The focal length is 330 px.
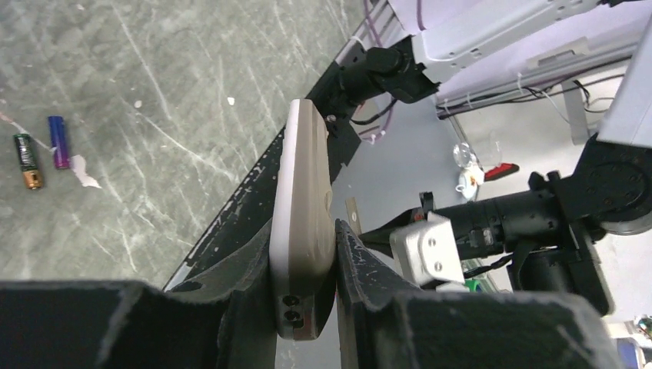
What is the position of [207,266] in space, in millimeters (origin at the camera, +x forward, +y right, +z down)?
(352, -125, 85)

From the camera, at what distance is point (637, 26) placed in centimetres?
60.1

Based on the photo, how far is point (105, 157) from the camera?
0.979 feet

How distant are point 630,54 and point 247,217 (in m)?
0.712

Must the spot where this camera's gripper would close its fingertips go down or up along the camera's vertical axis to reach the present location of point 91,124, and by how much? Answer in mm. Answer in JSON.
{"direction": "up", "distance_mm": 73}

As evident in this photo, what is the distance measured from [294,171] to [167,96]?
0.918ft

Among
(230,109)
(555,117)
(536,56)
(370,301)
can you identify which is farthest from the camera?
(555,117)

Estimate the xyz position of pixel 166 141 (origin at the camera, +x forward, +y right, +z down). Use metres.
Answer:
(0.339, -0.163, -0.046)

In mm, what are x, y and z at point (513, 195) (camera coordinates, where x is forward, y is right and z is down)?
(321, 184, 9)

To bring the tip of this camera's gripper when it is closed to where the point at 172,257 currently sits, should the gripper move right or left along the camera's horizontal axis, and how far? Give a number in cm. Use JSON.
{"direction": "left", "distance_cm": 14.6}

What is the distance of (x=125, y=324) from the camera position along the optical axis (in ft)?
0.113

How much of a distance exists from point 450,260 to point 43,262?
321mm

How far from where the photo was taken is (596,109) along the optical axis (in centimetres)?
69.6

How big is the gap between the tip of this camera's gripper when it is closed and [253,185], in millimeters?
271

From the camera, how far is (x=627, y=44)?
1.939ft

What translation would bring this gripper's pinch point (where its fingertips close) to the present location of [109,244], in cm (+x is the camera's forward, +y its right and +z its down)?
(14.2, -18.5, 3.4)

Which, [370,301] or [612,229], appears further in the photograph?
[612,229]

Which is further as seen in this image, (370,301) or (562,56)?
(562,56)

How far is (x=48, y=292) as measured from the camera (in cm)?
3.4

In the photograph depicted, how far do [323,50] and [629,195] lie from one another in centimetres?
43.6

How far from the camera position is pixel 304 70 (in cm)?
50.0

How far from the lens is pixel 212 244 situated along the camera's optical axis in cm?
35.9

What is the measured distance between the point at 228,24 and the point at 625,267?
1515 millimetres

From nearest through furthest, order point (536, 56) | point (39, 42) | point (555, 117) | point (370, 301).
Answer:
point (370, 301), point (39, 42), point (536, 56), point (555, 117)

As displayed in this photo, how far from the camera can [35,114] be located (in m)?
0.267

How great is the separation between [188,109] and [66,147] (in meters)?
0.121

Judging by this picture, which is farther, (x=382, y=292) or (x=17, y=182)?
(x=17, y=182)
